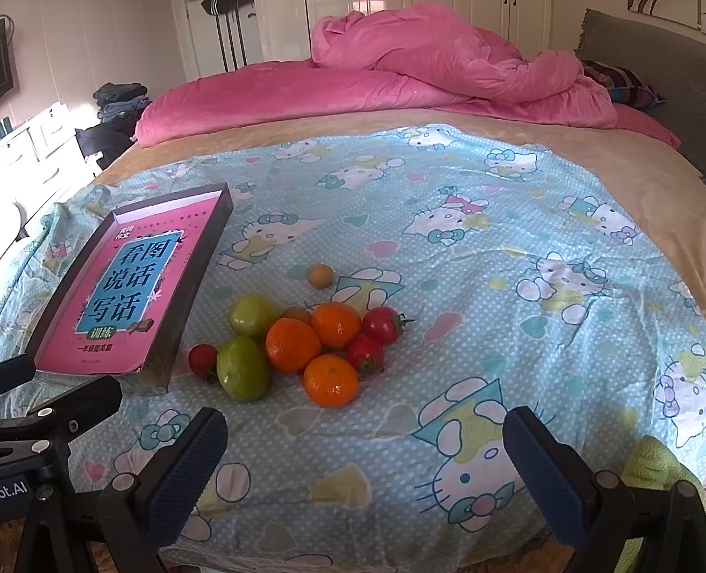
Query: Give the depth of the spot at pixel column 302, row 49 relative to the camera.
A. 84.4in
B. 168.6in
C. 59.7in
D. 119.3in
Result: A
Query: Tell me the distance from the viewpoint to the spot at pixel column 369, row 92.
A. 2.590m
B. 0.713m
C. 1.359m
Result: B
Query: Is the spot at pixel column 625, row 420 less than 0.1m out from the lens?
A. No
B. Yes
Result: A
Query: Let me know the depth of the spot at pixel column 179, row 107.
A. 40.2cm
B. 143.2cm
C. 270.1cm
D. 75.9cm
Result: D
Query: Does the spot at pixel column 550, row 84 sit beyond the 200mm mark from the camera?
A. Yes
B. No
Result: A
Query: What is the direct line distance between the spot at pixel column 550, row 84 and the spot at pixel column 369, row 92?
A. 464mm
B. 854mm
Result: A
